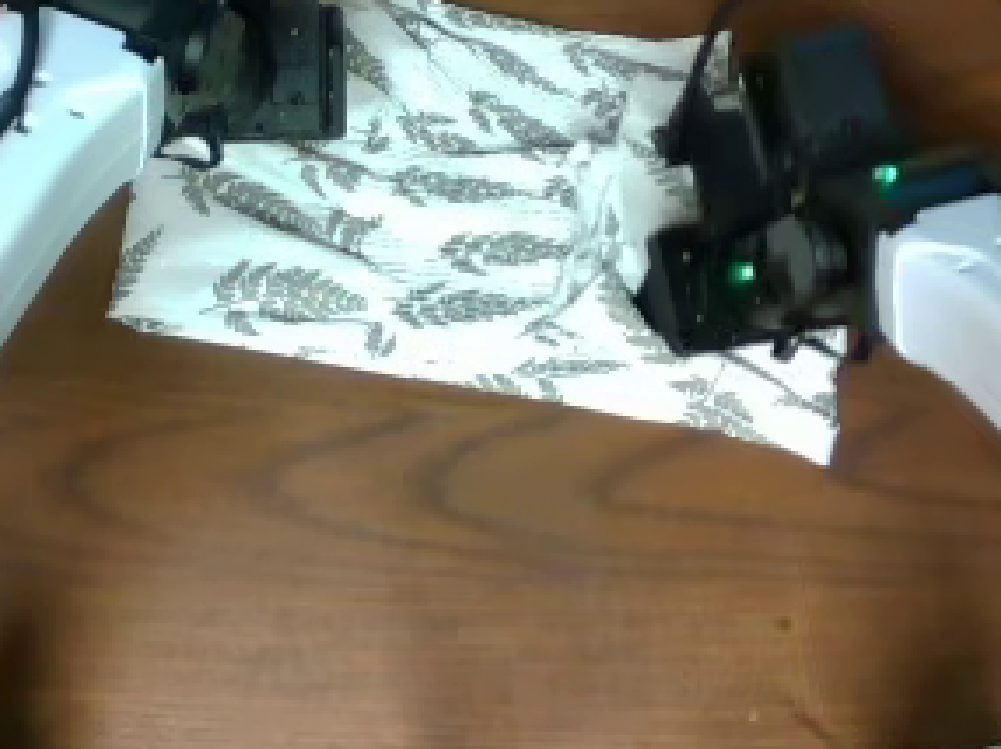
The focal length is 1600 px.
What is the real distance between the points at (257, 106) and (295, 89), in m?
0.020
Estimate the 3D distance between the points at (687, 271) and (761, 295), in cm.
4.7
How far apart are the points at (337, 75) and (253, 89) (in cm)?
5.8
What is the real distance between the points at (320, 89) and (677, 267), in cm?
20.3
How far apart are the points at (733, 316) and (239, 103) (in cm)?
27.1
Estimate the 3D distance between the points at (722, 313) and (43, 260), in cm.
39.4
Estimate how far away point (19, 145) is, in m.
0.524
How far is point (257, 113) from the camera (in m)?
0.762
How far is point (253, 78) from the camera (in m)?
0.726
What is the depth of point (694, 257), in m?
0.805
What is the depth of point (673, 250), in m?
0.803
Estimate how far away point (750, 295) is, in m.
0.774
